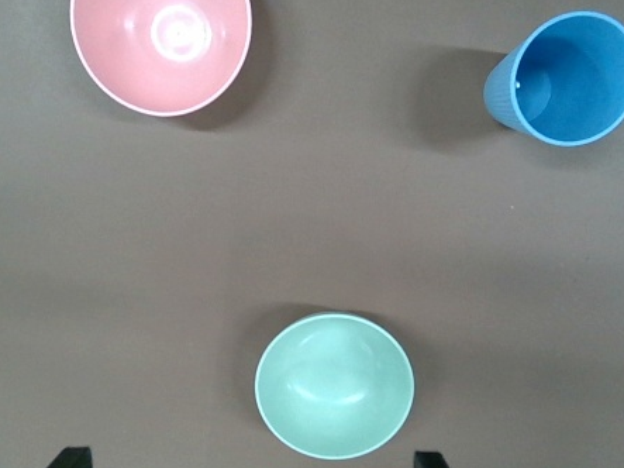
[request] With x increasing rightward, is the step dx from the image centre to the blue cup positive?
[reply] yes
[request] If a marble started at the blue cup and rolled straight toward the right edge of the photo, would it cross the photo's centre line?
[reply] no
